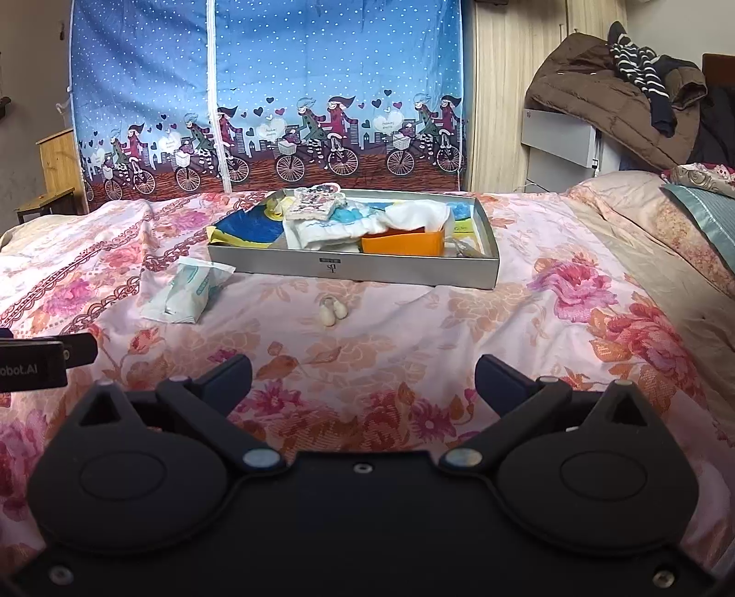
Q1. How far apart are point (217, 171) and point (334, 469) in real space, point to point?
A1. About 118.9 cm.

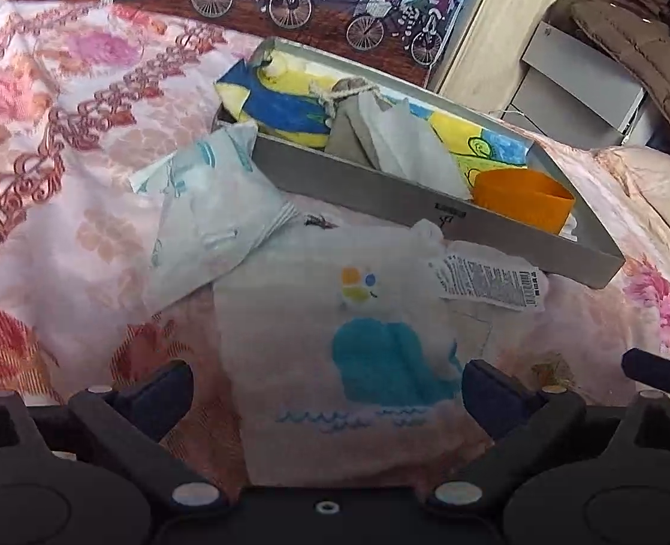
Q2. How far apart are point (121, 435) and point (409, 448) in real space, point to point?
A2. About 11.6 cm.

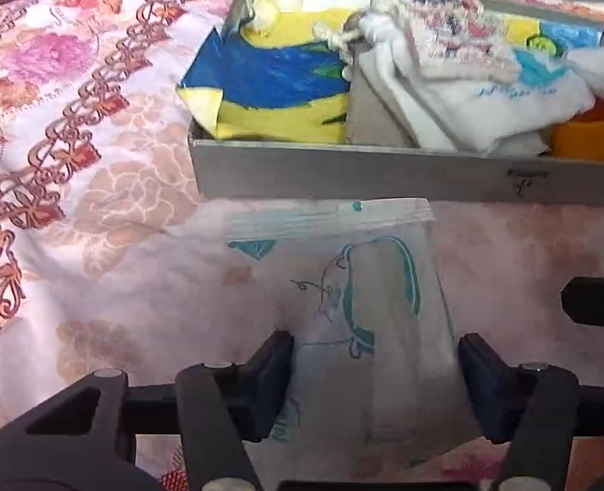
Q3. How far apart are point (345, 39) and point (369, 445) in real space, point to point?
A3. About 27.0 cm.

